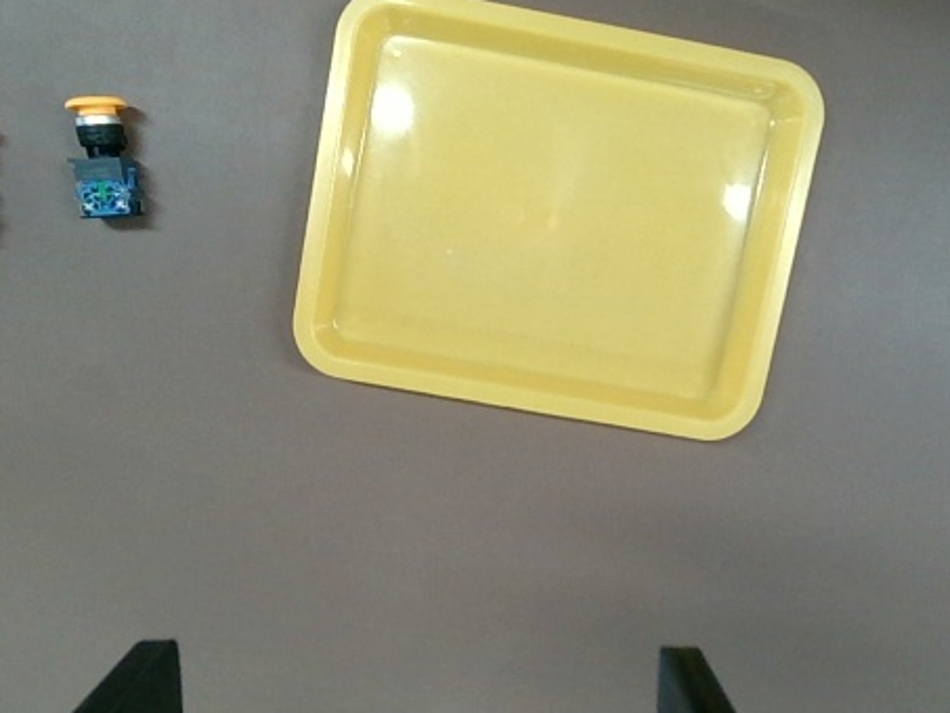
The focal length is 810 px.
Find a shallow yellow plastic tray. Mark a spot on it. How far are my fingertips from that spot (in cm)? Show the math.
Where the fingertips would meet: at (427, 663), depth ≈ 16.4 cm
Shallow yellow plastic tray: at (556, 208), depth ≈ 57.7 cm
Ahead = object depth - fingertip depth = 57.7 - 16.4 = 41.3 cm
Right of the fingertips ≈ 6.4 cm
Down from the fingertips ≈ -17.3 cm
Distance = √(ahead² + right² + down²) = √(41.3² + 6.4² + (-17.3)²) = 45.2 cm
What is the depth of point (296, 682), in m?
0.622
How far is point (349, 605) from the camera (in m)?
0.614
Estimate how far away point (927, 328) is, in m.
0.594
